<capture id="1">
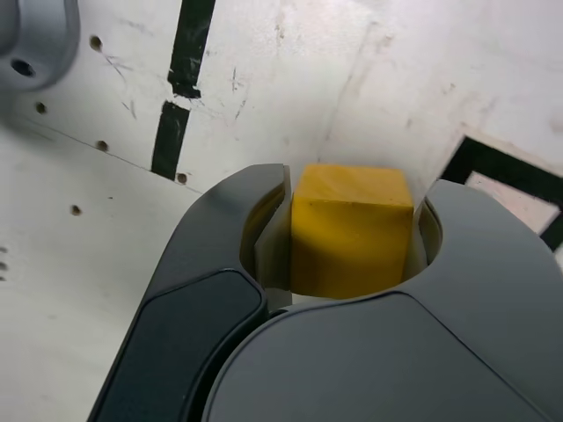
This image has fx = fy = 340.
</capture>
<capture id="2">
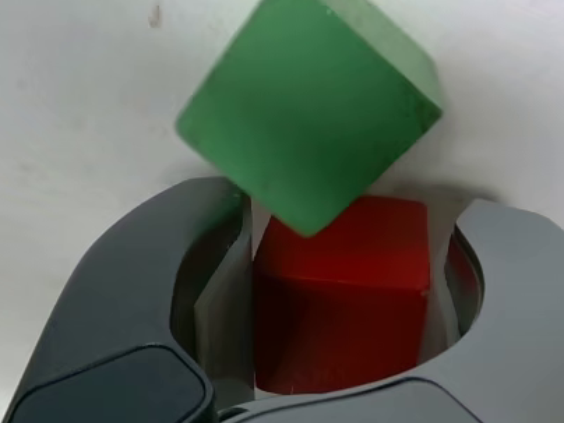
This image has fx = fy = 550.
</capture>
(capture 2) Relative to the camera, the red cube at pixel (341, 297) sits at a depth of 4.4in.
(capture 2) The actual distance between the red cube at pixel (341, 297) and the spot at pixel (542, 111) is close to 2.7in.
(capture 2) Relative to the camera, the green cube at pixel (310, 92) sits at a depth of 3.9in.
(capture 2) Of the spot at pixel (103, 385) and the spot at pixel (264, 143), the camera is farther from the spot at pixel (264, 143).
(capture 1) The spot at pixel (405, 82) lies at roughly 7.9in from the camera.
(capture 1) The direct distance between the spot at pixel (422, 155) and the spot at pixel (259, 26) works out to 5.0in.
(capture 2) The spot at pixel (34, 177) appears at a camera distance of 6.6in.
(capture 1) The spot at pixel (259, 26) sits 7.9in from the camera.
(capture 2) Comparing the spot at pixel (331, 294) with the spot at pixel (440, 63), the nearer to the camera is the spot at pixel (331, 294).
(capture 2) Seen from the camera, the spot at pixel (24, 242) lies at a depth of 7.1in.
